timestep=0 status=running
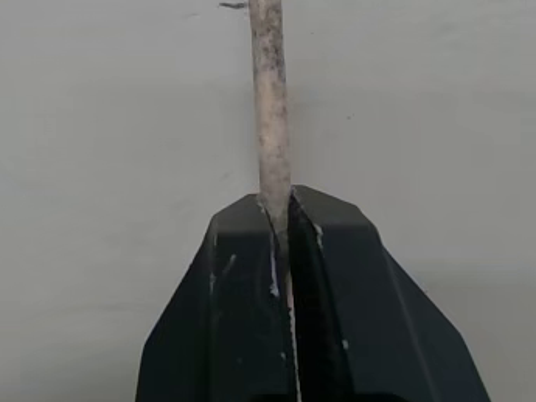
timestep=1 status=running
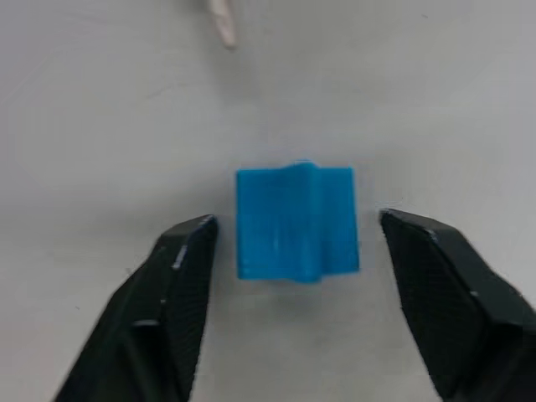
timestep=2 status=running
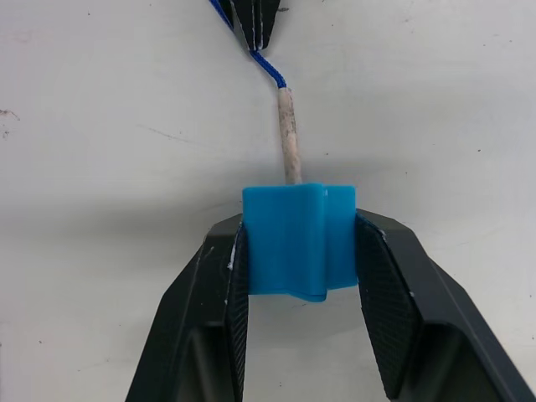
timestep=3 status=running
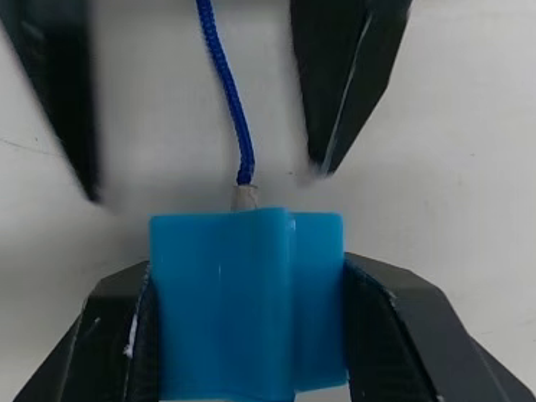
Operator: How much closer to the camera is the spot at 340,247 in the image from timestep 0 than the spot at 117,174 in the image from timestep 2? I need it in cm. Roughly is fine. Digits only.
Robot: 3
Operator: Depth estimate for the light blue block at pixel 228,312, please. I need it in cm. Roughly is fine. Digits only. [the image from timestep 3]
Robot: 9
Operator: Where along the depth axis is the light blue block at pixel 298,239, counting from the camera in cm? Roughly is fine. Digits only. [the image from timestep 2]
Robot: 8
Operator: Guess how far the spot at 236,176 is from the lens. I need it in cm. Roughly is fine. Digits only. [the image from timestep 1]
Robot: 10
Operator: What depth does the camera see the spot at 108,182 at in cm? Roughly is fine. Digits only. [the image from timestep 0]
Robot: 12
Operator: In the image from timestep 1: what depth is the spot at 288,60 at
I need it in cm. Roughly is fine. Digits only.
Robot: 11
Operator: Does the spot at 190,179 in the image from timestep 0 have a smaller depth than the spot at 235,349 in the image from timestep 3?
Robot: no
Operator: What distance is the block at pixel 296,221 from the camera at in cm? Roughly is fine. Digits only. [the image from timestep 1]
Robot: 9
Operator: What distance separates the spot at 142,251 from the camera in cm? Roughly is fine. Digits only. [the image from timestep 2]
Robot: 11
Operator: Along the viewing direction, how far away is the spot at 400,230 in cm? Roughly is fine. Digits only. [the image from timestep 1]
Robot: 9
